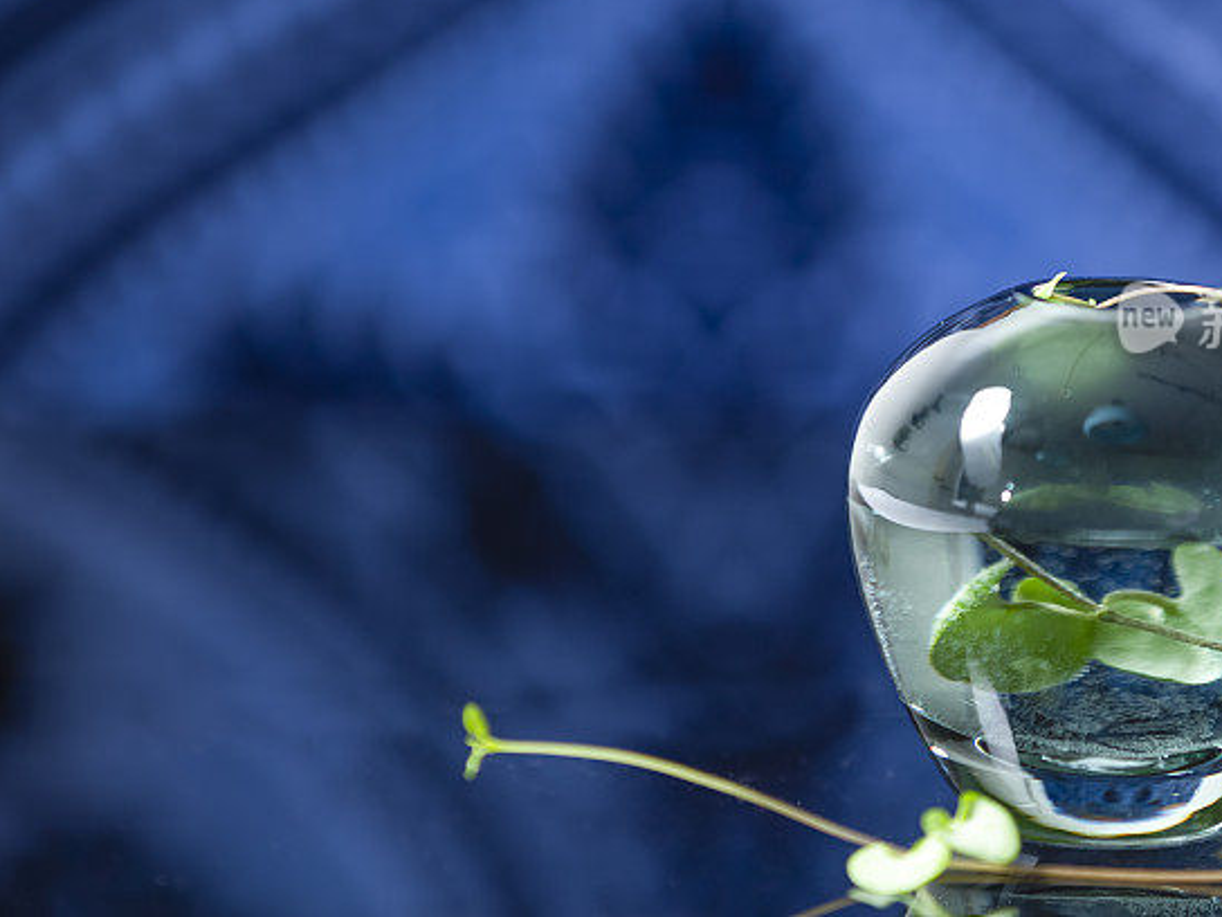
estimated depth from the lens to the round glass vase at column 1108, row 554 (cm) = 45
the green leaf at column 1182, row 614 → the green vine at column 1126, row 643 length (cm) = 1
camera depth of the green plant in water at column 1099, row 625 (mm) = 449
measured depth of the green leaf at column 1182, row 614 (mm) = 450
